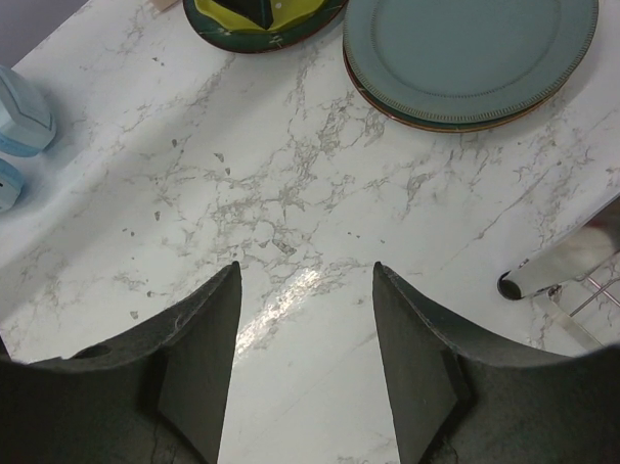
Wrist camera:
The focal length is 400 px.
**Question:** What's the straight-line gap from fingertip to the plate at (447, 47)? Measure in cm.
**Answer:** Roughly 32.1 cm.

